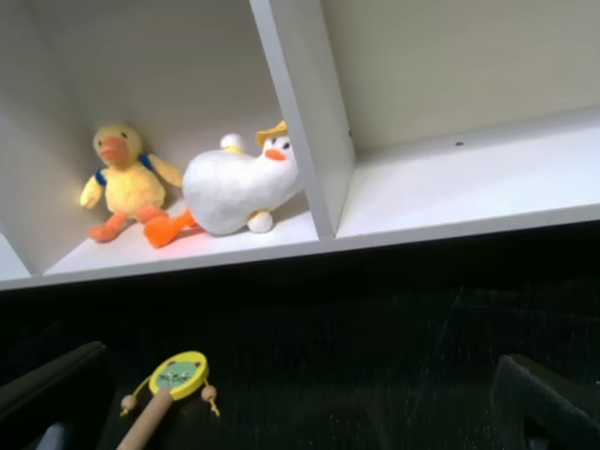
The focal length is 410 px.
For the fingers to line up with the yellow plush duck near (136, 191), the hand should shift 18.6cm left.
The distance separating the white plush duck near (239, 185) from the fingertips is 22.6cm.
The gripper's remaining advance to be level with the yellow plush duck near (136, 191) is 27.1cm.
